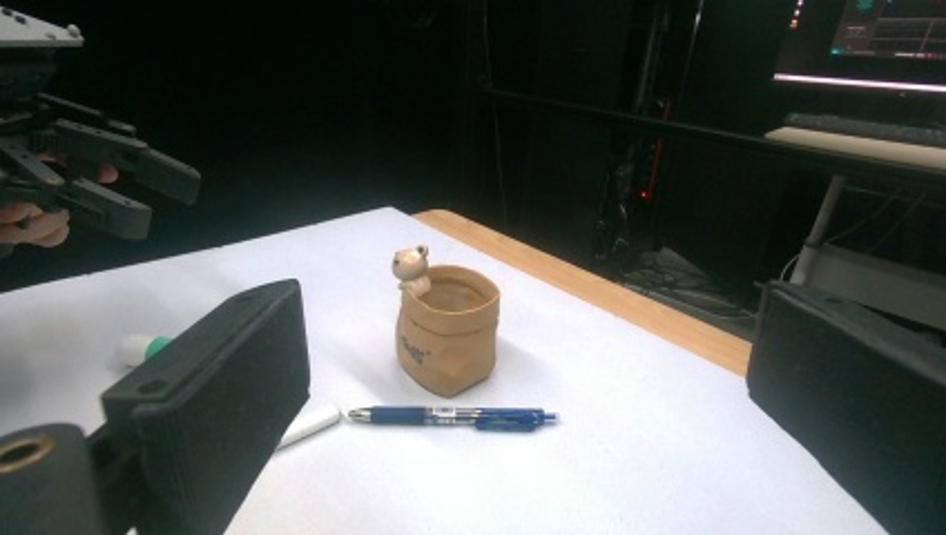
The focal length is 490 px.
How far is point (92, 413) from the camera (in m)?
0.333
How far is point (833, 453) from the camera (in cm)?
7.3
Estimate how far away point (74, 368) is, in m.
0.372
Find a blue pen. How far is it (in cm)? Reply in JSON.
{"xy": [491, 417], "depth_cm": 34.6}
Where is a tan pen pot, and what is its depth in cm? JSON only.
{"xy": [447, 319], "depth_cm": 33.9}
